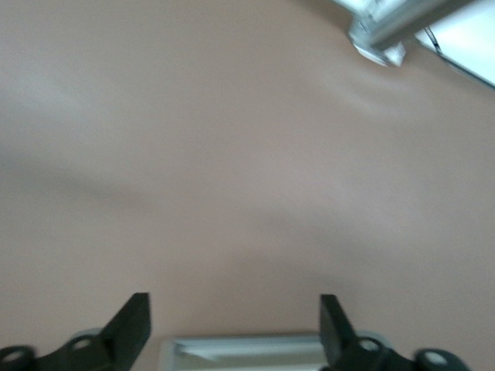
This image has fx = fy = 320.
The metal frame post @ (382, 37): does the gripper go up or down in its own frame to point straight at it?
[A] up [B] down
A
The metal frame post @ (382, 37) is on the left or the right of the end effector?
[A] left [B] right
B
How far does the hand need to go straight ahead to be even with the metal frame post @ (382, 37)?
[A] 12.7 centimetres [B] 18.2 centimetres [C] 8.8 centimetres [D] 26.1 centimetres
D
